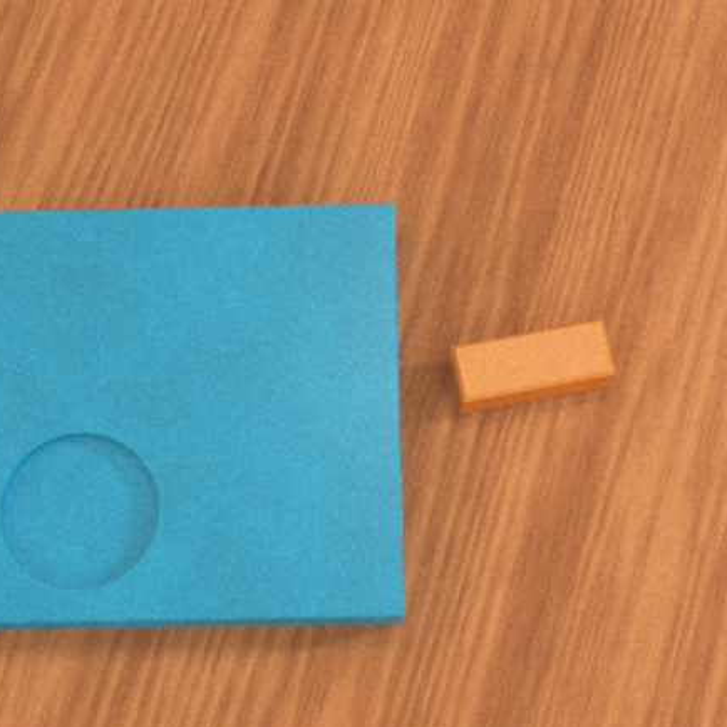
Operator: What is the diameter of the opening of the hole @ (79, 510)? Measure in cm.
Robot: 5
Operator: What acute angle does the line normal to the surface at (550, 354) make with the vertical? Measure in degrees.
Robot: 0
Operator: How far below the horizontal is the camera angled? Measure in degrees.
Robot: 74
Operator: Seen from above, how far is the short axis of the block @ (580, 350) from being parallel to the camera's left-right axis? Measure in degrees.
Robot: 80
